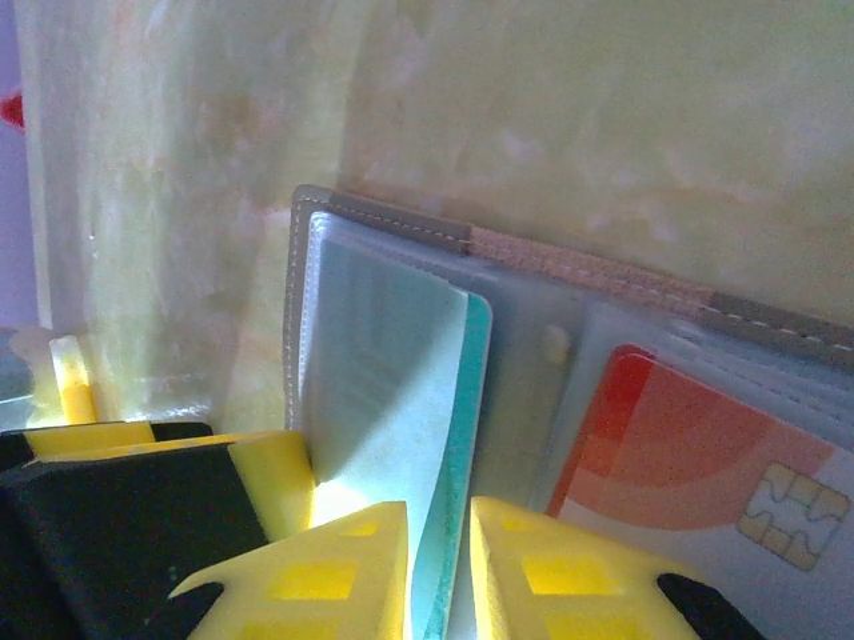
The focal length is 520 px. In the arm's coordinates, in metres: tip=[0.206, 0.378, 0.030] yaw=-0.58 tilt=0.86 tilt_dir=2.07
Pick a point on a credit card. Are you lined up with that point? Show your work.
Credit card: pixel (454, 402)
Where the gripper would land if lowered straight down: (495, 498)
Gap right in the picture ~ -0.004 m
Gap up in the picture ~ 0.020 m
Picture right, in the arm's axes = (cos(yaw), sin(yaw)) = (cos(-0.58), sin(-0.58)) = (0.836, -0.548)
Picture up, in the arm's axes = (-sin(yaw), cos(yaw)) = (0.548, 0.836)
Move = gap right * picture right + gap up * picture up = -0.004 * (0.836, -0.548) + 0.020 * (0.548, 0.836) = (0.008, 0.019) m
New position = tip + move = (0.206, 0.378) + (0.008, 0.019) = (0.214, 0.397) m
Length of the move = sqrt(0.008**2 + 0.019**2) = 0.021 m
Lined up (within 0.02 m)? 0.021 >= 0.02, so no
